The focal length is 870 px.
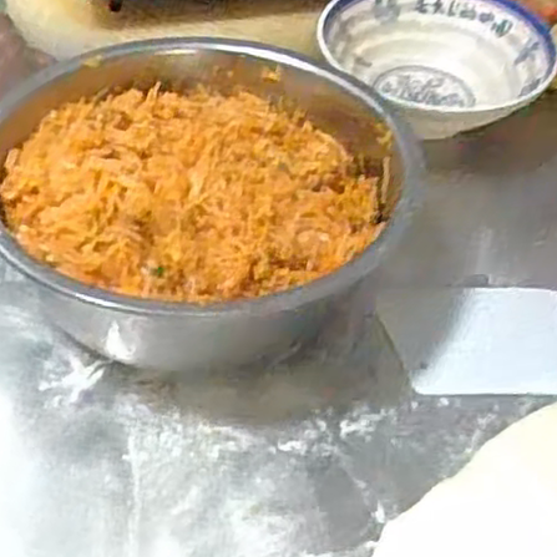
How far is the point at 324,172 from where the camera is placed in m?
0.635

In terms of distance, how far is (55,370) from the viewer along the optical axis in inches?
22.26

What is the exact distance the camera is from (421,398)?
1.871 ft

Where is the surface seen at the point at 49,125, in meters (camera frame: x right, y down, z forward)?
(-0.167, -0.112, 0.624)

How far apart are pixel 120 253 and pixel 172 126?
12.3 cm

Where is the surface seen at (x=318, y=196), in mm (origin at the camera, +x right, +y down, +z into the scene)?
(28, -57, 610)

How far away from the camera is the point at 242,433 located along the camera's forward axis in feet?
1.778

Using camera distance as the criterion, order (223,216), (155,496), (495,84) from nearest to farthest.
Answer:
(155,496) → (223,216) → (495,84)

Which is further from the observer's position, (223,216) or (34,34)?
(34,34)

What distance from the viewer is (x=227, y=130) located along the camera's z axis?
2.064 feet

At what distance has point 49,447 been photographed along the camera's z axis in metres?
0.525

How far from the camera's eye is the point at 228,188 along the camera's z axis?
22.71 inches

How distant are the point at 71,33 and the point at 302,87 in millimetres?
271

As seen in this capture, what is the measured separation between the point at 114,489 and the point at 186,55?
343mm

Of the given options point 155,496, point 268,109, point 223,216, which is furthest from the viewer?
point 268,109

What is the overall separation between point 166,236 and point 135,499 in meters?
0.156

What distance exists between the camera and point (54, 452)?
52.3 cm

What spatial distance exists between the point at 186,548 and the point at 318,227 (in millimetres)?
224

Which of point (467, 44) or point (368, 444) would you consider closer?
point (368, 444)

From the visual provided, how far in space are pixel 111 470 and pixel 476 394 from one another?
23.7 centimetres

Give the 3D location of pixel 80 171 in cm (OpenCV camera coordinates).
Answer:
(-12.7, -6.9, 55.4)

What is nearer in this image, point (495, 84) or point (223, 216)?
point (223, 216)

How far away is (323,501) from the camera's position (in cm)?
51.3
